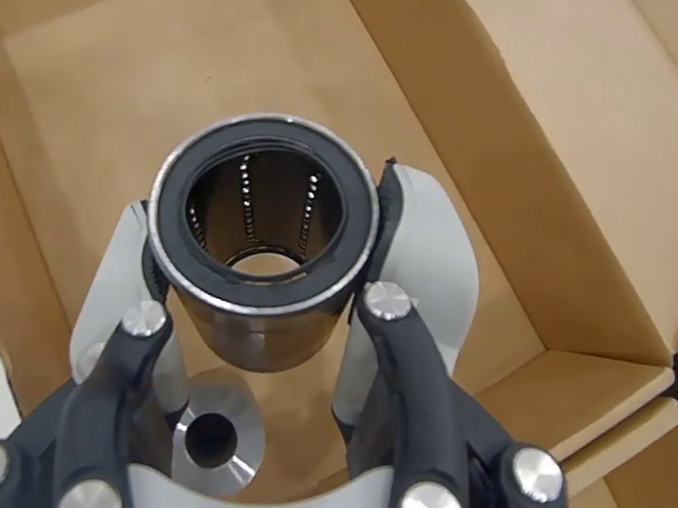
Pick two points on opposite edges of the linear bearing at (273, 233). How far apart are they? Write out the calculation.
True size ≈ 5.2 cm
Endpoints: (177, 292), (370, 175)
Size in the image = √((370 − 177)² + (292 − 175)²) = 226 px
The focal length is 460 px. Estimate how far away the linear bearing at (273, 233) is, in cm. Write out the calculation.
Distance from the camera = focal length × true size ÷ size in the image = 460 × 5.2 ÷ 226 = 10.6 cm
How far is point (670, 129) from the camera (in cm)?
23.3
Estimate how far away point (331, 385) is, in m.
0.208
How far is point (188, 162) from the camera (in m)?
0.112
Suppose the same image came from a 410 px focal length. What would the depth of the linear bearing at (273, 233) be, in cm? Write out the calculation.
Distance from the camera = focal length × true size ÷ size in the image = 410 × 5.2 ÷ 226 = 9.4 cm
